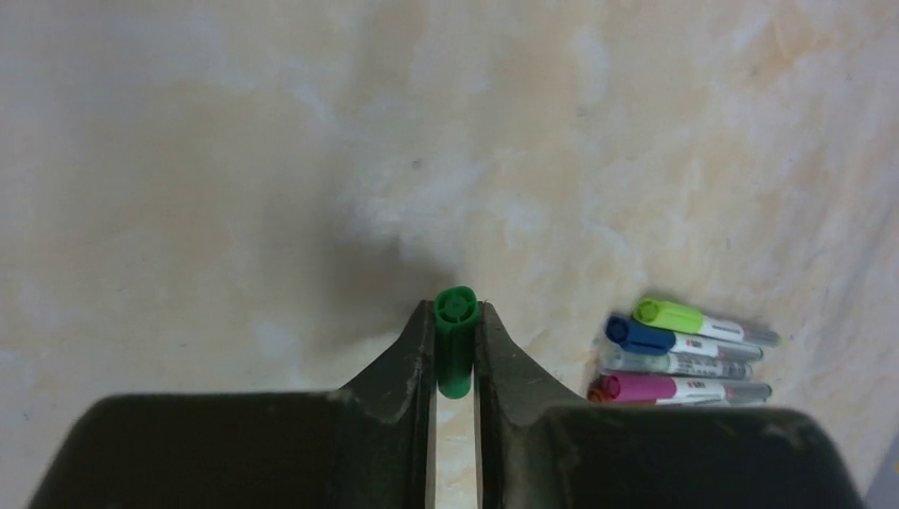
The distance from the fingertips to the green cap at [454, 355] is 2.0cm.
